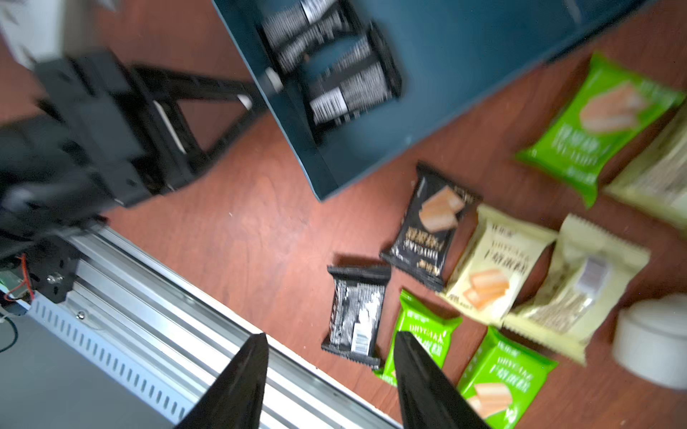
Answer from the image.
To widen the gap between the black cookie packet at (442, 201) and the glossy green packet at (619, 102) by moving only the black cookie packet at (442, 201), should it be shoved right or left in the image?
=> Left.
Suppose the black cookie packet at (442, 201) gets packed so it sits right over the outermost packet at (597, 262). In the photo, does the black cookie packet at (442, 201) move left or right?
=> Right.
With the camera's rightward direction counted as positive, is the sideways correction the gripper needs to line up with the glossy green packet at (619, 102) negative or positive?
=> Positive.
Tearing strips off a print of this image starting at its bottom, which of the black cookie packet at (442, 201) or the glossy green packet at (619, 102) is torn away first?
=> The black cookie packet.
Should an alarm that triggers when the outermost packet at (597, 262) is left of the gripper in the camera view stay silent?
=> Yes.
